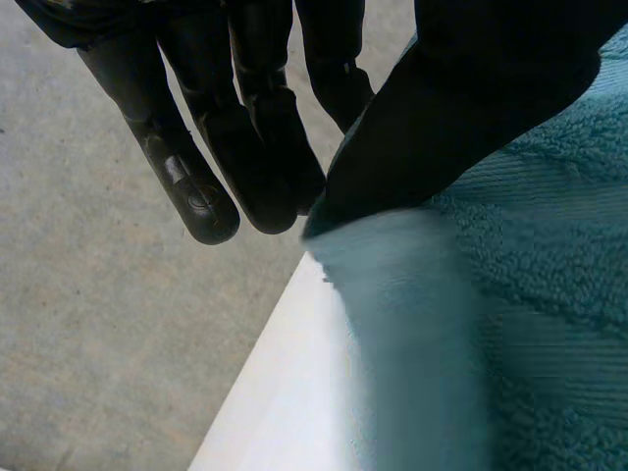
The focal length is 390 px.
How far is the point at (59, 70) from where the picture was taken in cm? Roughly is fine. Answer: Roughly 44 cm.
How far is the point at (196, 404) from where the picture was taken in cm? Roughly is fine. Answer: Roughly 49 cm.
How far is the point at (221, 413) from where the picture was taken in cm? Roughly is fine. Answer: Roughly 48 cm.
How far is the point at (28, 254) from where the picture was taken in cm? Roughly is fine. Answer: Roughly 43 cm.
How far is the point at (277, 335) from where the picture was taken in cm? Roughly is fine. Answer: Roughly 46 cm.
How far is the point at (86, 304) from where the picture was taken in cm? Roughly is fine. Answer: Roughly 45 cm.
